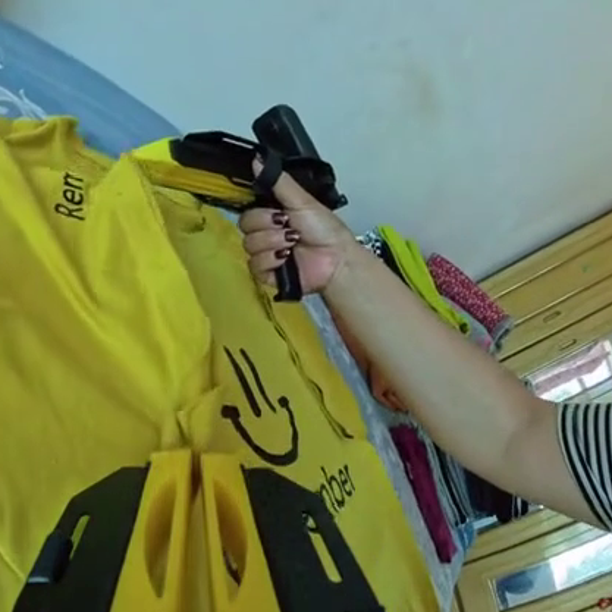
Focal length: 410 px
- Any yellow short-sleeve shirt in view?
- yes
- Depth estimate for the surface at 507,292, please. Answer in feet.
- around 8.7 ft
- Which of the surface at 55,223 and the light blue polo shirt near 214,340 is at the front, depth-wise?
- no light blue polo shirt in view
